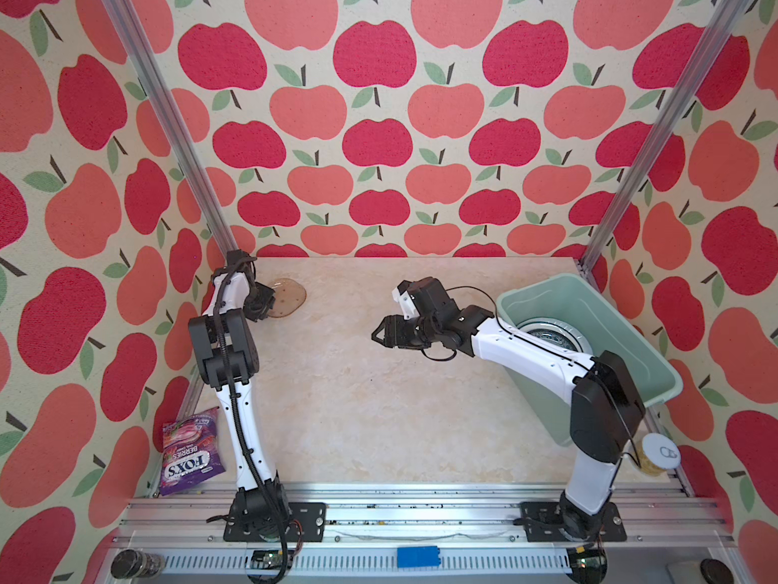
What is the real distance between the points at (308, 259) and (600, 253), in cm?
96.7
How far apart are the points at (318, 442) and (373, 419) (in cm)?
14.0
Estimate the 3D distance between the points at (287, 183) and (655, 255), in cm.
102.2
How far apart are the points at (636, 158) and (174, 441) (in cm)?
134.6
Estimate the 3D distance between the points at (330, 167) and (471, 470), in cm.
84.6
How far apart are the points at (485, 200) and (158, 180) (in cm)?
87.1
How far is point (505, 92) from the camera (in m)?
0.884
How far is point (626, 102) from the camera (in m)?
0.888
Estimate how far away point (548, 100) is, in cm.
89.4
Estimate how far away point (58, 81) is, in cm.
59.8
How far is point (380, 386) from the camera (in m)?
0.952
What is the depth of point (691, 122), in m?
0.842
